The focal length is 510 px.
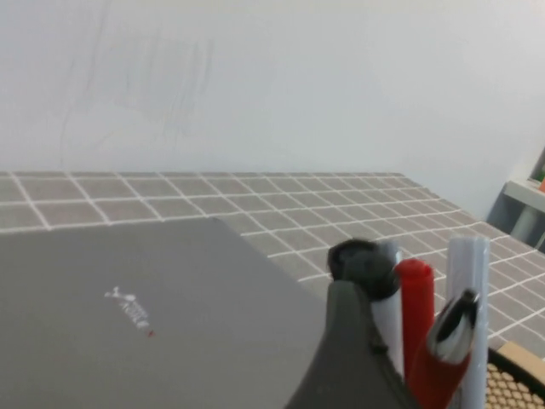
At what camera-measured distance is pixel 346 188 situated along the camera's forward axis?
0.71 meters

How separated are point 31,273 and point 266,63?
14.03 inches

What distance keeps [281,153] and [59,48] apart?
0.31m

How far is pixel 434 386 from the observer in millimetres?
149

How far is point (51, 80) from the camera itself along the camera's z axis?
0.45 m

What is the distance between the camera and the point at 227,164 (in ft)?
2.04

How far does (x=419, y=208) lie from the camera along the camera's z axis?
718 mm

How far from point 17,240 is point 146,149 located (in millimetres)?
200

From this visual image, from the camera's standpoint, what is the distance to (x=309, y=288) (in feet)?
1.38

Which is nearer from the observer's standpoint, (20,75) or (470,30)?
(20,75)

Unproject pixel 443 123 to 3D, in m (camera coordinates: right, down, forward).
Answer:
(0.299, -0.151, 0.883)

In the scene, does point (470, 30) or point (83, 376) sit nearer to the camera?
point (83, 376)

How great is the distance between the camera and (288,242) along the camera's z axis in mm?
491

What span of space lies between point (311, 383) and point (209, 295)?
12.02 inches

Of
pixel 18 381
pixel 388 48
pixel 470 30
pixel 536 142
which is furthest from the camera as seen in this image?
pixel 536 142

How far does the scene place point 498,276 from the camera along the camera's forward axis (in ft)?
1.84

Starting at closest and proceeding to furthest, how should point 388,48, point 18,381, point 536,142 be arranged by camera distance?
point 18,381 → point 388,48 → point 536,142

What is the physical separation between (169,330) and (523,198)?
3.438ft

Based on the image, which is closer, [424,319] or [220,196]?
[424,319]

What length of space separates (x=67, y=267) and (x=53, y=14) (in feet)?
0.70

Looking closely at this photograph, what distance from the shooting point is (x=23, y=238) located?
0.38 m

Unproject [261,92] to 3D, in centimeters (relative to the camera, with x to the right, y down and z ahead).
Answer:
(-0.6, -13.9, 60.1)

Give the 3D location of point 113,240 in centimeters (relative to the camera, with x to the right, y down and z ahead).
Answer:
(-12.0, 2.3, 40.5)
